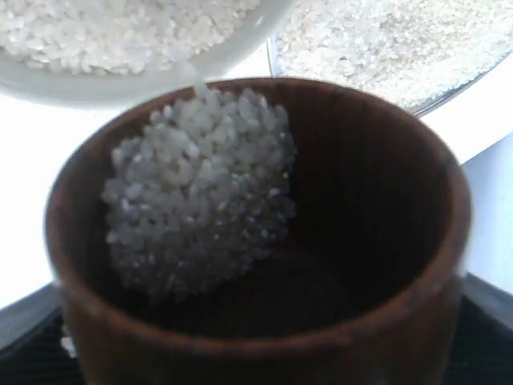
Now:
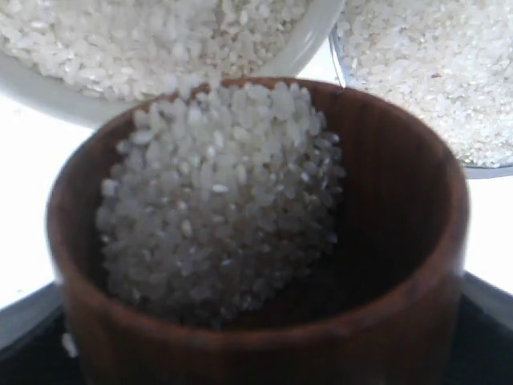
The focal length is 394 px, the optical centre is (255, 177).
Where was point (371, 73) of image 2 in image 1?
[297, 56]
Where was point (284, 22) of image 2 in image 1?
[240, 10]
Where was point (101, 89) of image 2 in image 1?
[48, 60]
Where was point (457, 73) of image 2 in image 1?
[357, 59]
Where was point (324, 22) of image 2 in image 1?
[274, 15]
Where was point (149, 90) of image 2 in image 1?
[101, 63]
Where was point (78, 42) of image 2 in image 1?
[29, 11]
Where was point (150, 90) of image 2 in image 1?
[102, 63]
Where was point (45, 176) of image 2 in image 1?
out of view
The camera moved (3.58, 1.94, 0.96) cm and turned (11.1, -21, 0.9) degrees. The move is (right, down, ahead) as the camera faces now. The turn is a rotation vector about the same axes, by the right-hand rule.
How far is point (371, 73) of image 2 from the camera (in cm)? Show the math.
Same point in image 1: (297, 56)
Lens distortion: small
Corrected for the turn = (297, 56) rotated by (-11.1, 21, -0.9) degrees = (450, 126)
Shift in x = 450 - 371 = 79 px
Pixels from centre = 450 - 255 = 195 px
Depth = (focal length * move right - pixels from centre * move ahead) / shift = (394 * 3.58 - 195 * 0.96) / 79 = (1410.52 - 187.2) / 79 = 1223.32 / 79 = 15.5 cm
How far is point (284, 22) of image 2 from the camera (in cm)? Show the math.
Same point in image 1: (240, 10)
Lens distortion: small
Corrected for the turn = (240, 10) rotated by (-11.1, 21, -0.9) degrees = (384, 88)
Shift in x = 384 - 284 = 100 px
Pixels from centre = 384 - 255 = 129 px
Depth = (focal length * move right - pixels from centre * move ahead) / shift = (394 * 3.58 - 129 * 0.96) / 100 = (1410.52 - 123.84) / 100 = 1286.68 / 100 = 12.9 cm
